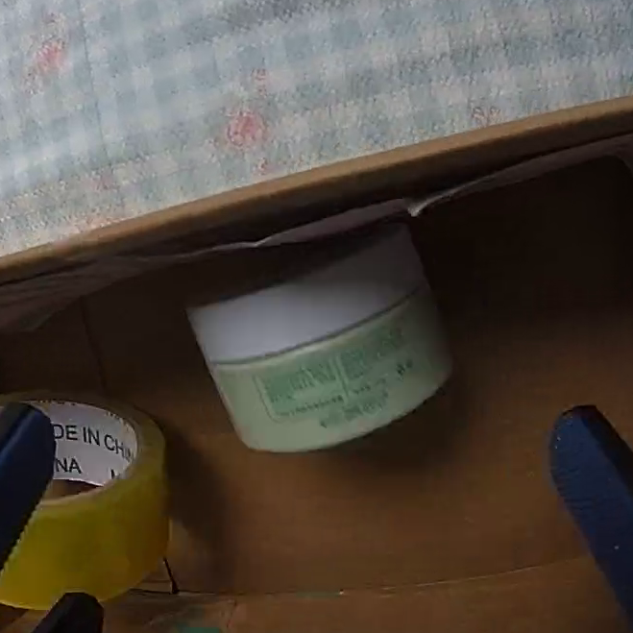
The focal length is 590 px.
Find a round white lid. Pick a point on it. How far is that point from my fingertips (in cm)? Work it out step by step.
Where the fingertips would meet: pixel (301, 409), depth: about 12.9 cm
Round white lid: pixel (362, 283), depth: about 14.4 cm
Ahead = object depth - fingertip depth = 14.4 - 12.9 = 1.5 cm
Right of the fingertips: about 1.5 cm
Down from the fingertips: about -2.8 cm
Distance = sqrt(ahead^2 + right^2 + down^2) = sqrt(1.5^2 + 1.5^2 + (-2.8)^2) = 3.5 cm
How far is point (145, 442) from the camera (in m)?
0.201
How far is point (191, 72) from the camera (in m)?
0.210
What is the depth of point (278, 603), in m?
0.206
